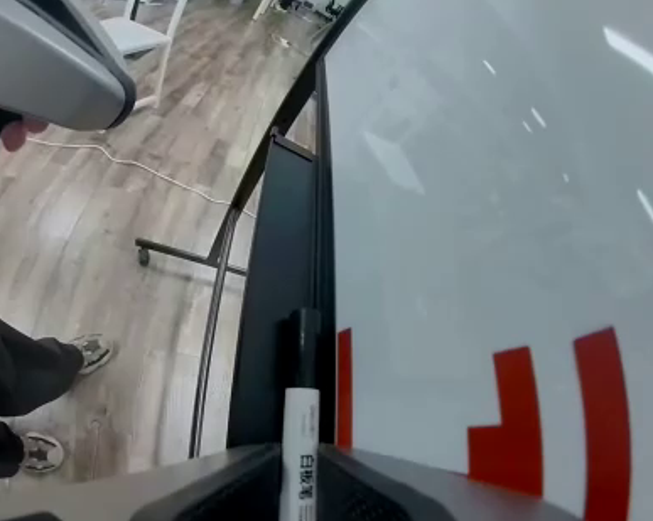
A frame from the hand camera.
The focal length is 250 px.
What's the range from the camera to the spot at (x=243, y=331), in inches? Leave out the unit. 4.6
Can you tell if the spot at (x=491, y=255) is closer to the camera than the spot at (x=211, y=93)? Yes.
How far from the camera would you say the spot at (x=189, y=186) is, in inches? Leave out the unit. 44.1
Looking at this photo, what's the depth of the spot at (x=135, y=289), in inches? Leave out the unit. 30.3
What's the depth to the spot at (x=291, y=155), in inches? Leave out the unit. 8.3
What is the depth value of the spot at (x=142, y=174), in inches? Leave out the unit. 39.2
